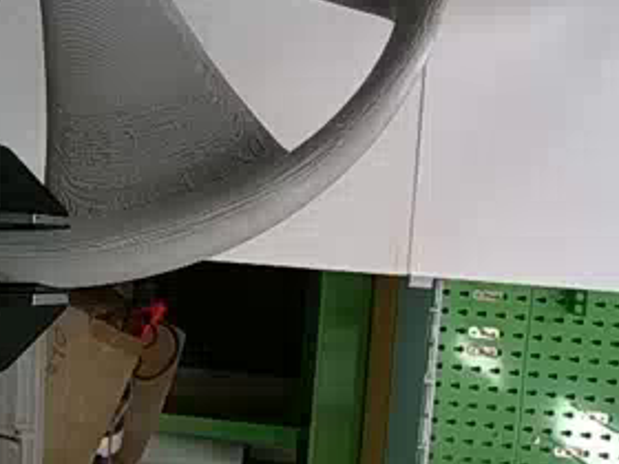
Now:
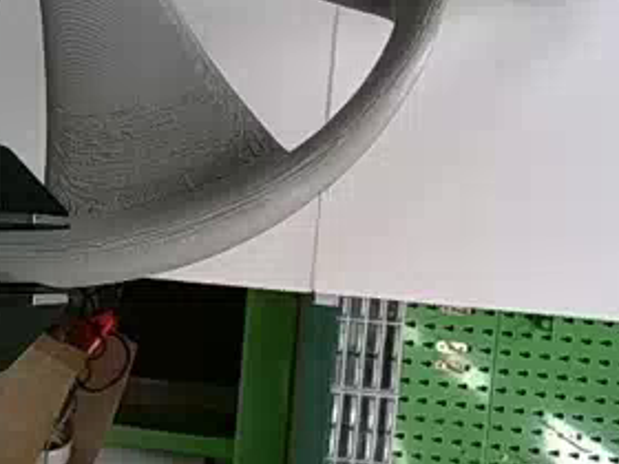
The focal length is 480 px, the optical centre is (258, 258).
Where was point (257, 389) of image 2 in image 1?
[332, 372]
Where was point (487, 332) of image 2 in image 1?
[519, 317]
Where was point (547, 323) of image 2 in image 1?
[579, 308]
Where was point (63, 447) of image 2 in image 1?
[116, 434]
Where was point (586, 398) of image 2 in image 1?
[618, 381]
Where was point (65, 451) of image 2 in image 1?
[118, 438]
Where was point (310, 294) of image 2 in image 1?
[404, 277]
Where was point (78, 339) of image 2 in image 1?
[134, 328]
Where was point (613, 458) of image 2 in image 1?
out of view
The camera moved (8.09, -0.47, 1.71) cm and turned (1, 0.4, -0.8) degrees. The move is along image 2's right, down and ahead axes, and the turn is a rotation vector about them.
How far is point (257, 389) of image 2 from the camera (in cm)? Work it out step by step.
In image 1: (332, 372)
Lens distortion: small
With the camera's turn undone = (332, 372) rotated by (-1, -0.4, 0.8) degrees = (327, 382)
Parallax in x = 327 - 257 = 70 px
Pixels from centre = 327 - 258 = 69 px
Depth = (focal length · move right - pixels from centre · move ahead) / parallax = (480 · 8.09 - 69 · 1.71) / 70 = (3883.2 - 117.99) / 70 = 3765.21 / 70 = 53.8 cm
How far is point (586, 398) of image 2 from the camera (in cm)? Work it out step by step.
In image 1: (618, 381)
Lens distortion: small
With the camera's turn undone = (618, 381) rotated by (-1, -0.4, 0.8) degrees = (613, 394)
Parallax in x = 613 - 586 = 27 px
Pixels from centre = 613 - 258 = 355 px
Depth = (focal length · move right - pixels from centre · move ahead) / parallax = (480 · 8.09 - 355 · 1.71) / 27 = (3883.2 - 607.05) / 27 = 3276.15 / 27 = 121.3 cm
